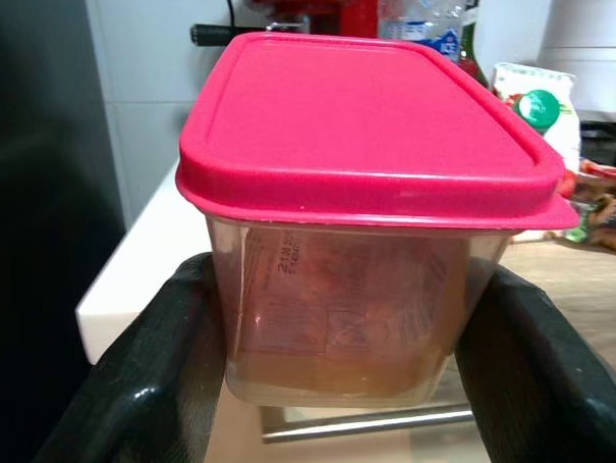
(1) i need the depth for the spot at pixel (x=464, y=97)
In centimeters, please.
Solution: 9.8
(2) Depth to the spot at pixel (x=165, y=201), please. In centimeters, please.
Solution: 31.6
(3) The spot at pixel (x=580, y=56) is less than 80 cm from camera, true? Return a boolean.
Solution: True
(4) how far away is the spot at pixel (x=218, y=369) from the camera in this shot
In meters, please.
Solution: 0.088
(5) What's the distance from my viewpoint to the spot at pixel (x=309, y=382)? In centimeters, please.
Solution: 10.1
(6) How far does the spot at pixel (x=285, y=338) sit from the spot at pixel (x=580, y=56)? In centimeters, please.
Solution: 66.6
